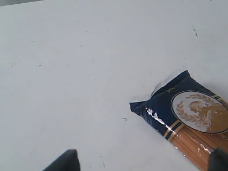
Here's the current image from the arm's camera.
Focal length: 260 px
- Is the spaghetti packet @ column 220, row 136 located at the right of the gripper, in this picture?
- yes
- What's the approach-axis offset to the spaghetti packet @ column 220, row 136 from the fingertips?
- Approximately 12.5 cm.
